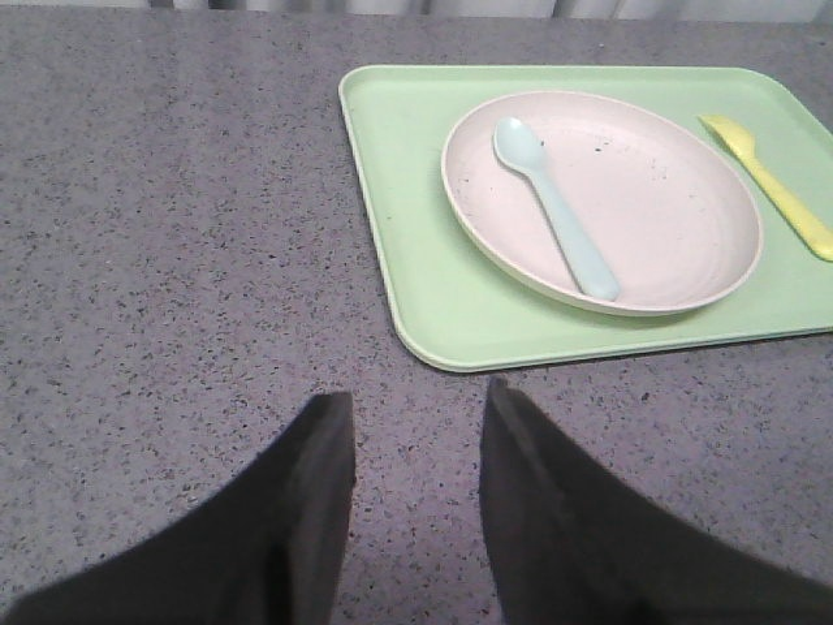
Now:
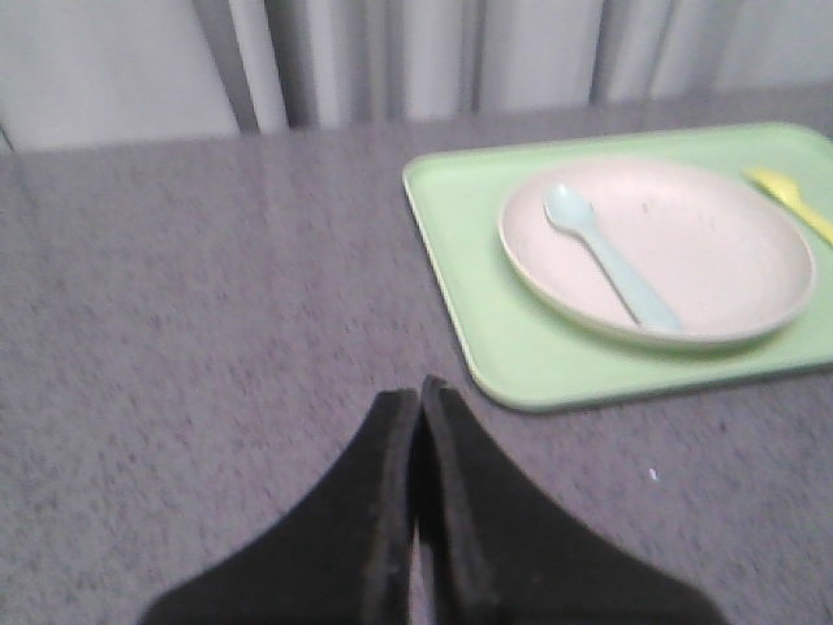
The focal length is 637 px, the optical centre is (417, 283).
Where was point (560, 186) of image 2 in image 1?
[512, 119]
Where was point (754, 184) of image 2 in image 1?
[711, 133]
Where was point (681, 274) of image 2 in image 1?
[625, 228]
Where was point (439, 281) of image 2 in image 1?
[368, 217]
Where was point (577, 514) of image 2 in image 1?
hidden
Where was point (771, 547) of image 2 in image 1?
hidden
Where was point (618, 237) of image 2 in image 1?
[566, 180]
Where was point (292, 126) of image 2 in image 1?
[213, 5]
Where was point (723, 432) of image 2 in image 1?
[645, 403]
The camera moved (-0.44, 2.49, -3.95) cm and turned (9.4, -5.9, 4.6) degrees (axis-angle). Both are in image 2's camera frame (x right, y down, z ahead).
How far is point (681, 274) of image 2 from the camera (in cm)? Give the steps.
In image 1: (625, 228)
Lens distortion: small
Without the rotation = (625, 228) rotated by (-9.4, 5.9, -4.6) degrees = (699, 313)
Parallax in y = 313 - 274 = 39 px
Pixels from centre = 313 - 283 = 30 px
Depth = (focal length × move down - pixels from centre × move ahead) / parallax = (637 × 2.49 - 30 × (-3.95)) / 39 = (1586.13 - (-118.5)) / 39 = 1704.63 / 39 = 43.7 cm
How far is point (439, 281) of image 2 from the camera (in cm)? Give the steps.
In image 1: (368, 217)
Lens distortion: small
Without the rotation = (368, 217) rotated by (-9.4, 5.9, -4.6) degrees = (433, 323)
Parallax in y = 323 - 281 = 42 px
Pixels from centre = 323 - 283 = 40 px
Depth = (focal length × move down - pixels from centre × move ahead) / parallax = (637 × 2.49 - 40 × (-3.95)) / 42 = (1586.13 - (-158)) / 42 = 1744.13 / 42 = 41.5 cm
